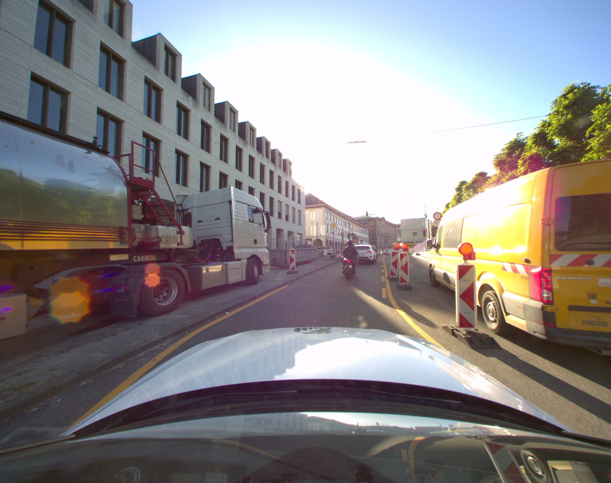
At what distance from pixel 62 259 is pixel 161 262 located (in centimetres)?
200

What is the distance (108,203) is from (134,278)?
142 cm

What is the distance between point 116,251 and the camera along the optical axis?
475cm

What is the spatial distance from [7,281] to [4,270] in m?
0.17

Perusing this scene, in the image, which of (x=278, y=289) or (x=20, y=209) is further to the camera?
(x=278, y=289)

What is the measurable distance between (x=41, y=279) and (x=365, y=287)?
24.6 ft

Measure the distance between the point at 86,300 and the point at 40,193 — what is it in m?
2.85

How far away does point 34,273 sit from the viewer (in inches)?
136

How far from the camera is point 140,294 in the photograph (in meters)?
4.40

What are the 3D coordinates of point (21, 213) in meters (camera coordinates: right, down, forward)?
(-3.90, -0.35, 3.09)

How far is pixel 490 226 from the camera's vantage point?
3.91 meters

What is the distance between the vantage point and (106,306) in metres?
5.39

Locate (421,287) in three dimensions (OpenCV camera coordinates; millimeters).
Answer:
(3752, 1568, 7693)

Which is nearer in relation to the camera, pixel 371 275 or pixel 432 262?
pixel 432 262

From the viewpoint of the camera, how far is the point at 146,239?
512 cm

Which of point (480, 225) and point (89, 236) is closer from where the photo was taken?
point (89, 236)

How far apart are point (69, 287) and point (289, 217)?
31715mm

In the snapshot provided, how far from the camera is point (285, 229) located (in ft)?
112

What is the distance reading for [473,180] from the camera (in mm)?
28535

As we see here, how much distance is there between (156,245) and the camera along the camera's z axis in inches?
200

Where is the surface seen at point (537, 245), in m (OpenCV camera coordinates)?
(2.87, 0.07, 2.89)

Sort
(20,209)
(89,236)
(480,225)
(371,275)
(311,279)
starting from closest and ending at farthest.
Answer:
(20,209) < (89,236) < (480,225) < (311,279) < (371,275)

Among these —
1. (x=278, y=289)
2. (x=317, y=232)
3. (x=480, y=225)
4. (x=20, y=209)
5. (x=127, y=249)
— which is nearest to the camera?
(x=20, y=209)
